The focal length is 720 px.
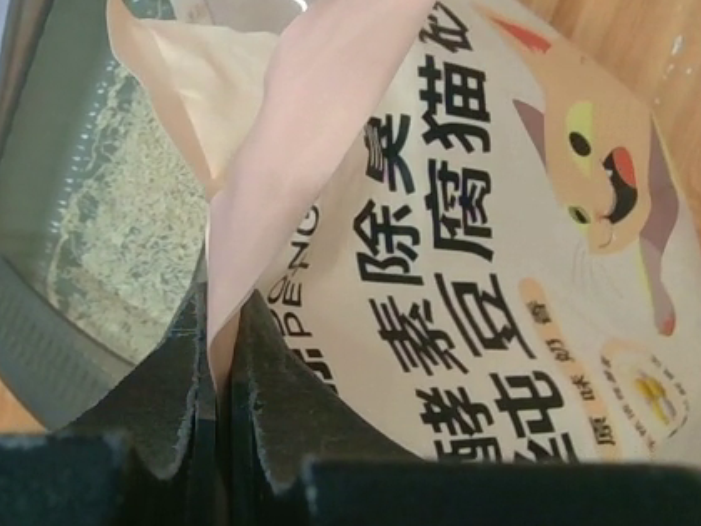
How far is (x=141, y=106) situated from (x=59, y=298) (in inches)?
6.55

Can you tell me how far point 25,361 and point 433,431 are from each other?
0.367 metres

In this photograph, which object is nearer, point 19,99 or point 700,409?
point 700,409

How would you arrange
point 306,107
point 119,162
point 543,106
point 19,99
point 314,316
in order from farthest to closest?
point 119,162 → point 19,99 → point 543,106 → point 314,316 → point 306,107

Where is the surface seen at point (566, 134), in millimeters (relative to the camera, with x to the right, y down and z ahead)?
(71, -43, 253)

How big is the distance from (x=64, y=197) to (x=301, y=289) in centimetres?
43.2

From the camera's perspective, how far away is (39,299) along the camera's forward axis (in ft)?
1.519

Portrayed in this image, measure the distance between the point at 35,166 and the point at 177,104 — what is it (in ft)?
1.399

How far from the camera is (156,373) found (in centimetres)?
9.9

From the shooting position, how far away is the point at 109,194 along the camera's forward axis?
520 mm

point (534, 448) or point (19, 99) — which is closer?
point (534, 448)

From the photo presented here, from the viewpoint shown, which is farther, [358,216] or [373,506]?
[358,216]

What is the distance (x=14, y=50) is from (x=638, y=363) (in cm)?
42.8

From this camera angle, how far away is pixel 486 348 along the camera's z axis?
0.201 m

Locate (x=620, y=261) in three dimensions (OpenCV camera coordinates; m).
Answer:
(0.088, -0.001, 0.257)

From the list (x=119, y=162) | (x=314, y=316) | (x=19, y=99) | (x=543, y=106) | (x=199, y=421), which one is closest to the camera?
(x=199, y=421)

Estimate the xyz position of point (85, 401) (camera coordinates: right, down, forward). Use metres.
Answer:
(-0.163, 0.086, 0.430)

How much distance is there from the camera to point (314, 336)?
0.541 feet

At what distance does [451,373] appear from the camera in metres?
0.190

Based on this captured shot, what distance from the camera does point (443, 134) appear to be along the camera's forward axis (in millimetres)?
212

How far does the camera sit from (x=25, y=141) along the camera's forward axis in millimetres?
496

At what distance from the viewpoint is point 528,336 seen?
8.40 inches

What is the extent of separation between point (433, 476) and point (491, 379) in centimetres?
16.6
